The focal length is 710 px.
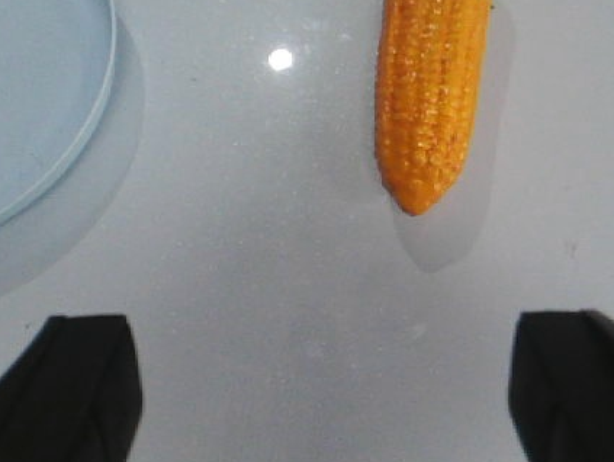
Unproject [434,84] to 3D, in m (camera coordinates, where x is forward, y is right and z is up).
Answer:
(0.268, 0.049, 0.055)

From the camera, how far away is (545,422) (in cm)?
9.9

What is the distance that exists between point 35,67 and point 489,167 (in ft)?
0.713

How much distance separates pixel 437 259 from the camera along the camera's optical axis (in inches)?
11.35

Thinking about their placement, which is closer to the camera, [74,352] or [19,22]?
[74,352]

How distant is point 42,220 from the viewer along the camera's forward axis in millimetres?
315

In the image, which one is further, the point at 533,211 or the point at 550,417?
the point at 533,211

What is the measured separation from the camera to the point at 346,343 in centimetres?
28.3

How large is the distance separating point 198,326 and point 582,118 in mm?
181

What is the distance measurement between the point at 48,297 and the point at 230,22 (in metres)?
0.149

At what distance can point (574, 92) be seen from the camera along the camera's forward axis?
0.302 meters

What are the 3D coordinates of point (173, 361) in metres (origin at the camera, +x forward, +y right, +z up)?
(0.290, -0.053, -0.051)

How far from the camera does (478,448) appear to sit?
0.266 m

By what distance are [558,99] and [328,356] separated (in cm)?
14.5

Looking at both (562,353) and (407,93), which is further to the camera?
(407,93)

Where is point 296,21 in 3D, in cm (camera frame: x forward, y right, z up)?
(33.1, -0.5, 9.9)

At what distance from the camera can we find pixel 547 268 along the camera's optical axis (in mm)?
282

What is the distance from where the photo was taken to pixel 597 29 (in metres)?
0.310

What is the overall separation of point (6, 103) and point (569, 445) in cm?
31.2

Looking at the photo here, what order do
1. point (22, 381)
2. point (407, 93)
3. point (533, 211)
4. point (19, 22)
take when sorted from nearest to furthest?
point (22, 381), point (407, 93), point (533, 211), point (19, 22)

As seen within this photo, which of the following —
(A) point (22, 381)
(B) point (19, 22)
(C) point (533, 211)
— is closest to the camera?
(A) point (22, 381)

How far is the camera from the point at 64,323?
106mm

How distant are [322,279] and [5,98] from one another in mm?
177
